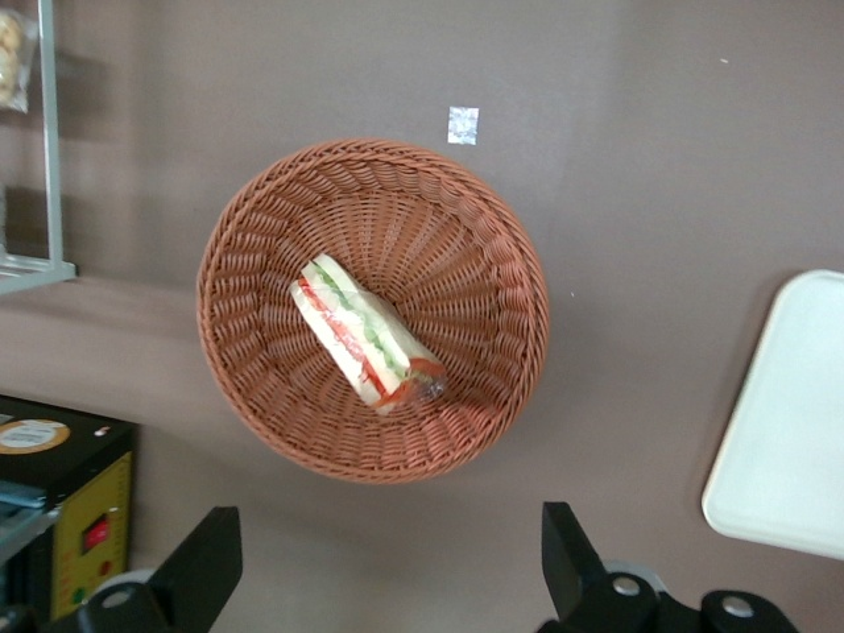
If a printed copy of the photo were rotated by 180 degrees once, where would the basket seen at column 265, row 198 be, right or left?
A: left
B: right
B: right
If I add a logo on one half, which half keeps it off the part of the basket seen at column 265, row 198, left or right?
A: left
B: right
B: right
